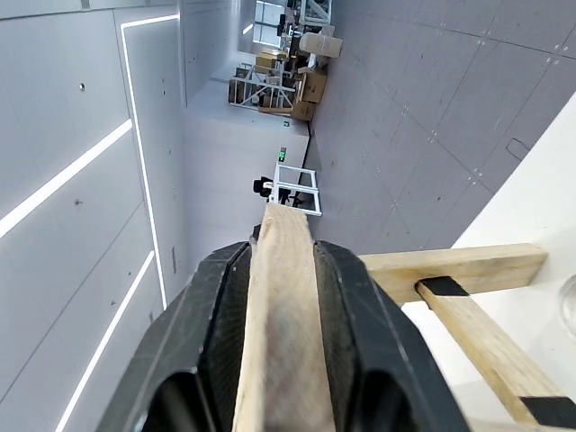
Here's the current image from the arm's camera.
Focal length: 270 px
Prompt: Say the depth of point (523, 373). (in cm) Round it. Answer in a sentence.
Response: It's roughly 16 cm from the lens.

Prompt: Where in the image do you see any board, and how far from the camera (in cm)?
Response: (281, 315), 9 cm

